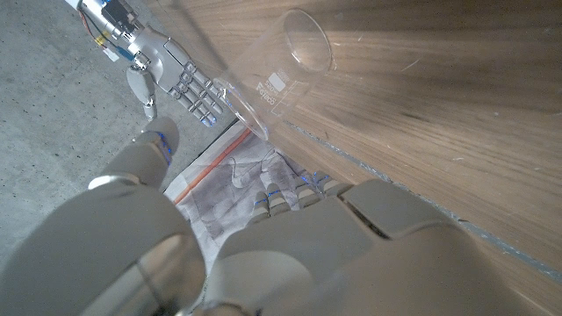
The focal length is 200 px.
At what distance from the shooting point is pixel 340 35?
6.48 inches

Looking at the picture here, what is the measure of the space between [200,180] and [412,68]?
0.875 metres

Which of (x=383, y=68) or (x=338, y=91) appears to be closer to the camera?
(x=383, y=68)

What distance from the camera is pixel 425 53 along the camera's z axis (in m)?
0.126

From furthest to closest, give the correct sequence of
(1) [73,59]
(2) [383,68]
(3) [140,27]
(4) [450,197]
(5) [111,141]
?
1. (5) [111,141]
2. (1) [73,59]
3. (3) [140,27]
4. (4) [450,197]
5. (2) [383,68]

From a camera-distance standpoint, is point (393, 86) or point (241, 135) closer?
point (393, 86)

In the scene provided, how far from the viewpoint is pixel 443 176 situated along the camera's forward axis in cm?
19.4

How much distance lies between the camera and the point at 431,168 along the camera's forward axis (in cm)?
19.9

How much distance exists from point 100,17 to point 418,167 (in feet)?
1.623

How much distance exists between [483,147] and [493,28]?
8.0cm

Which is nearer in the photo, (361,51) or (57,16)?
(361,51)

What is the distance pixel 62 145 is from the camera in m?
0.717

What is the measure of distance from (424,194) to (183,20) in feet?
1.909

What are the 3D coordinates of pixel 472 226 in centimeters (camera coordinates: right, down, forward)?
(21.5, 6.5, 21.6)

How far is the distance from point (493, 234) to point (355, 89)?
196mm

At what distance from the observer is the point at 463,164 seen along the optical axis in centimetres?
16.6

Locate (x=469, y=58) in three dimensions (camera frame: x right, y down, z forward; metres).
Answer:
(0.108, -0.054, 0.110)

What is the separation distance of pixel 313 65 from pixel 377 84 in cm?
7.5

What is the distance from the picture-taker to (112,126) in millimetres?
779

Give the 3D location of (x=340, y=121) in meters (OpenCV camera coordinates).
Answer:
(0.086, -0.051, 0.266)

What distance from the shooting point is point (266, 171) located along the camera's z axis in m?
0.743

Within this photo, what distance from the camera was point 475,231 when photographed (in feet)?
0.716

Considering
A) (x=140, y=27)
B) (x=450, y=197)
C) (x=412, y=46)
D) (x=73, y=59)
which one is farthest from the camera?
(x=73, y=59)
